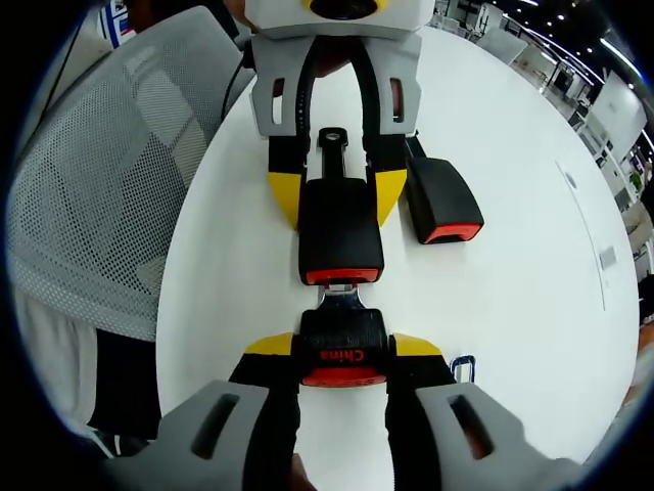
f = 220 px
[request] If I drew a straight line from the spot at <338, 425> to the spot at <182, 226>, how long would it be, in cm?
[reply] About 20.2 cm.
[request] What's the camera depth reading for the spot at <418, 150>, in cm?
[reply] About 18.0 cm.
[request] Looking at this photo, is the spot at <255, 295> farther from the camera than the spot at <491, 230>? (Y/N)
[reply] N.
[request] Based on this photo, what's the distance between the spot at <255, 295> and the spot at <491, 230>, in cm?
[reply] About 21.1 cm.
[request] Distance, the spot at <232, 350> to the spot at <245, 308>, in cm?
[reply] About 3.2 cm.
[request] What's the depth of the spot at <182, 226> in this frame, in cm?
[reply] About 16.2 cm.
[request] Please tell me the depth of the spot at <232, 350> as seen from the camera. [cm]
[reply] About 12.3 cm.
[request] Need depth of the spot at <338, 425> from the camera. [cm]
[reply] About 10.5 cm.
